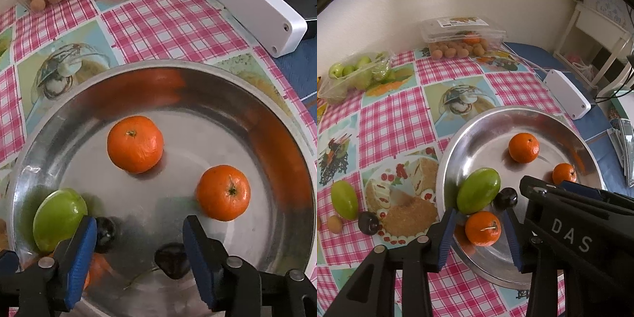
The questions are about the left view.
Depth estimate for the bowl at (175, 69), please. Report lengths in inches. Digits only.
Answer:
6.1
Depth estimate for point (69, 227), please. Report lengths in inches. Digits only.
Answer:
5.4
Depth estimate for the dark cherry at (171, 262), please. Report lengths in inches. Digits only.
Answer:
5.2
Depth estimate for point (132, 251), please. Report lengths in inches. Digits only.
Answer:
6.1
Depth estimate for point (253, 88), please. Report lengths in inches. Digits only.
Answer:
5.6
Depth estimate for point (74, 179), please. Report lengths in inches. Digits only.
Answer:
6.8
